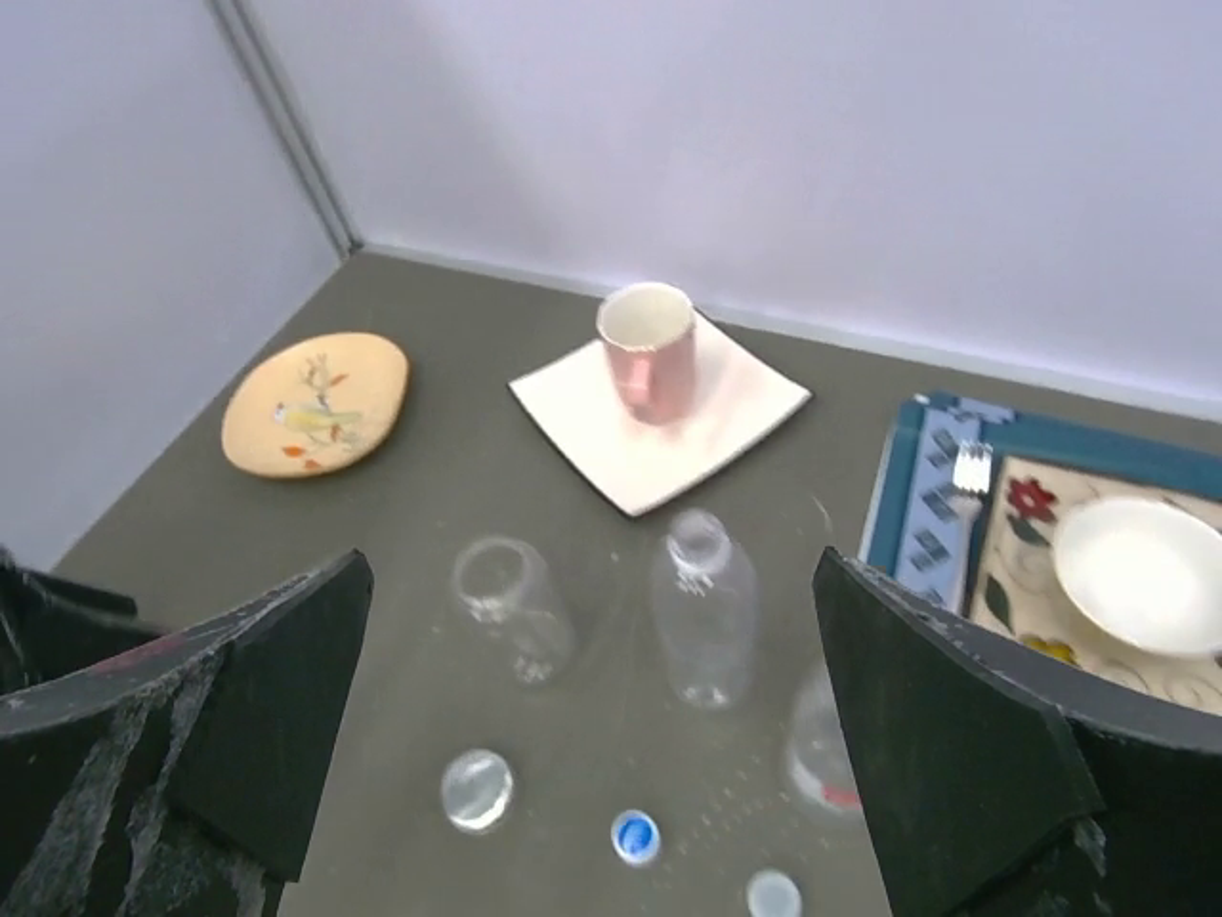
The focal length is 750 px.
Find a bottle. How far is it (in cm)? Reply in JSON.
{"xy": [707, 602], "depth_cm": 42.1}
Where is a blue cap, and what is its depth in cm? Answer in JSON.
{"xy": [634, 831], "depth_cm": 49.5}
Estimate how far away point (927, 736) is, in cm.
9.9
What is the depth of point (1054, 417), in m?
0.662
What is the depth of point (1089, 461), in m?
0.619
